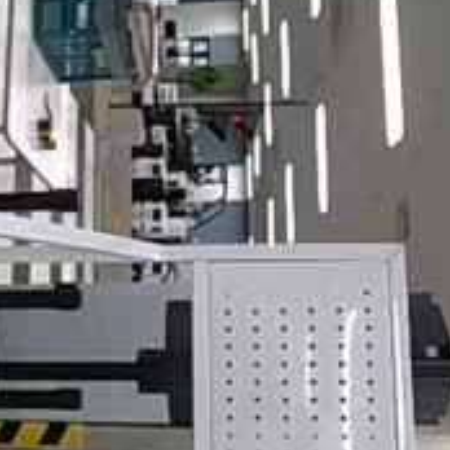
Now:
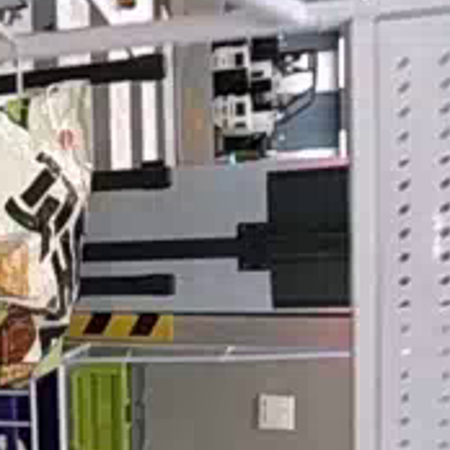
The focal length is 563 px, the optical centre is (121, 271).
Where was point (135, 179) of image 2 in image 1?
[51, 300]
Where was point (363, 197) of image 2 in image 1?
[200, 389]
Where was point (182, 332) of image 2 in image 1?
[90, 441]
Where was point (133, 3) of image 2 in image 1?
[53, 145]
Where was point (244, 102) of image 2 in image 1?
[160, 208]
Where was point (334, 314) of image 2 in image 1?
hidden
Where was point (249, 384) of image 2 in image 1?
out of view
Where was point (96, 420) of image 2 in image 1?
out of view
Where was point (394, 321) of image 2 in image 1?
out of view
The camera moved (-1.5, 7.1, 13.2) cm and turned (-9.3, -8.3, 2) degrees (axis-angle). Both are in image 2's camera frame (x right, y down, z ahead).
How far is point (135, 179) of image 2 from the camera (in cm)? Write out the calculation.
Match in image 1: (51, 300)
Lens distortion: small
With the camera's turn undone = (51, 300) rotated by (9.3, 8.3, -2) degrees = (132, 209)
Parallax in y = 209 - 179 = 30 px
Pixels from centre = 209 - 271 = -62 px
Depth = (focal length * move down - pixels from centre * move ahead) / parallax = (563 * 7.1 - (-62) * 13.2) / 30 = (3997.3 - (-818.4)) / 30 = 4815.7 / 30 = 160.5 cm
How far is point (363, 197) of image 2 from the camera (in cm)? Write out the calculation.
Match in image 1: (200, 389)
Lens distortion: small
With the camera's turn undone = (200, 389) rotated by (9.3, 8.3, -2) degrees = (286, 294)
Parallax in y = 294 - 197 = 97 px
Pixels from centre = 294 - 271 = 23 px
Depth = (focal length * move down - pixels from centre * move ahead) / parallax = (563 * 7.1 - 23 * 13.2) / 97 = (3997.3 - 303.6) / 97 = 3693.7 / 97 = 38.1 cm
